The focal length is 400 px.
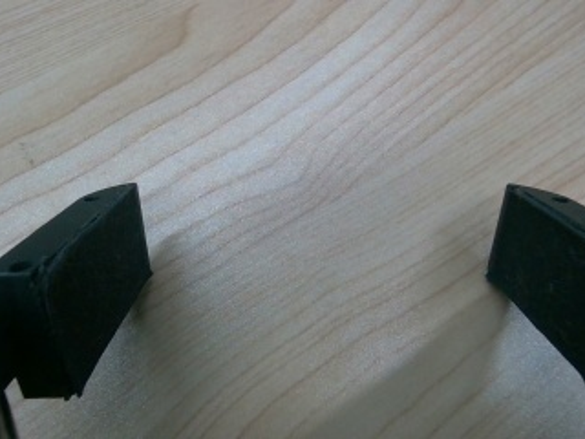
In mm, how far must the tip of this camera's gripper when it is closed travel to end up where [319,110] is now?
40

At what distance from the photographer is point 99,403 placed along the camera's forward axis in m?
0.089

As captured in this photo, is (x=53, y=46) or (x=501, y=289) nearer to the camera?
(x=501, y=289)

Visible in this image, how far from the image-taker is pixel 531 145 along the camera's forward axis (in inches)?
4.55

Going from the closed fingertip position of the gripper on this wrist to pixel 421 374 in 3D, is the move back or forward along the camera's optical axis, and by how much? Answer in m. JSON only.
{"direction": "back", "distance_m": 0.021}

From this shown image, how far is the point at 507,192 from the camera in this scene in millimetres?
86

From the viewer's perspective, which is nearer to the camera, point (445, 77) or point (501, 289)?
point (501, 289)

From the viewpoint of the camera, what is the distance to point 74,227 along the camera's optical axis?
7.0cm

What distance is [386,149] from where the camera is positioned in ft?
0.374

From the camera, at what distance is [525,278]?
0.082 meters

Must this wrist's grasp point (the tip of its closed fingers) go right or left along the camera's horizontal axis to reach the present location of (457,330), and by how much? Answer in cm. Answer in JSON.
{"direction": "right", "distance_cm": 2.9}

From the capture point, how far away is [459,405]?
0.089m

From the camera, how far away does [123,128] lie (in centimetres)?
11.6

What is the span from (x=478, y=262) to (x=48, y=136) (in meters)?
0.125

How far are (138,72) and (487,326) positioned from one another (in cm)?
12.3

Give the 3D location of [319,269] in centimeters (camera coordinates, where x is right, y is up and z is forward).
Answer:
(0.7, -1.3, 10.0)

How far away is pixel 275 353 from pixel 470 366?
0.046m

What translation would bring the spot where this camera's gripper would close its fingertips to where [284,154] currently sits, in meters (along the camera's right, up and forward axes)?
(-0.013, 0.025, 0.000)

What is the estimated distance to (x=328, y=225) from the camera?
0.105 metres

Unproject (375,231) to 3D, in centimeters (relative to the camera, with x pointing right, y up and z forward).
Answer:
(2.2, -0.3, 10.5)

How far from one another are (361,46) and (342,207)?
5.8 cm

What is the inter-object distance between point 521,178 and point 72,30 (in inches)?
5.84

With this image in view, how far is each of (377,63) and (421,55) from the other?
1.5 centimetres

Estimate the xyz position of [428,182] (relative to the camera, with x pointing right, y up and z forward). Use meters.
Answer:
(0.038, 0.010, 0.110)

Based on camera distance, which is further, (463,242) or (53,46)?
(53,46)
